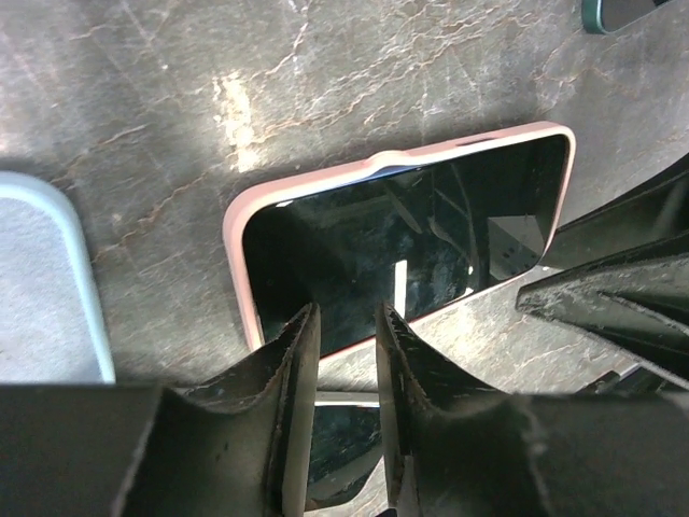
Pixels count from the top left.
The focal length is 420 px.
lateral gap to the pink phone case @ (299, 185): left by 13 mm
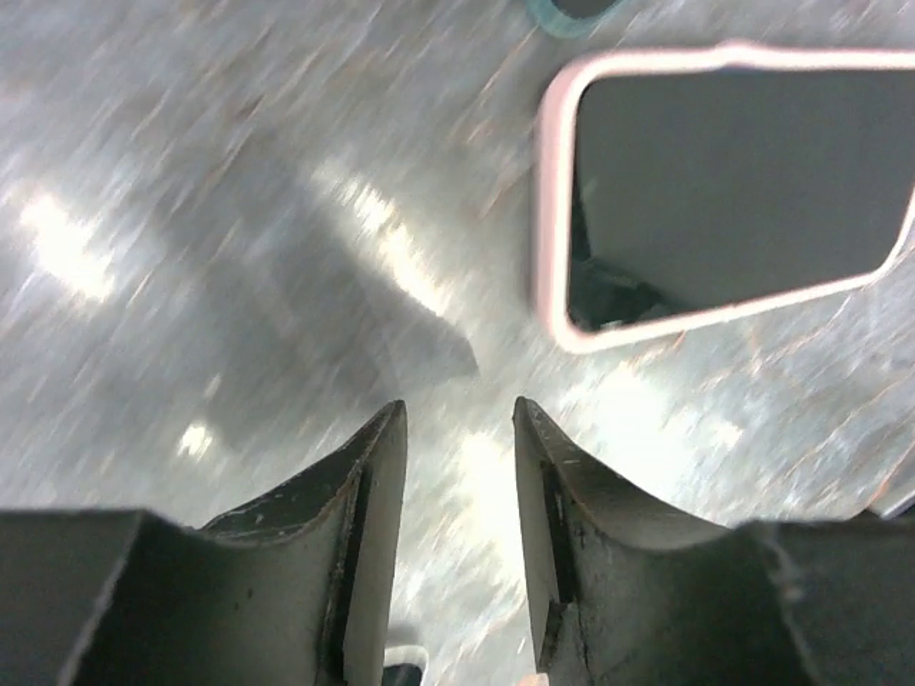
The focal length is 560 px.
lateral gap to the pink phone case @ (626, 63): right by 40 mm
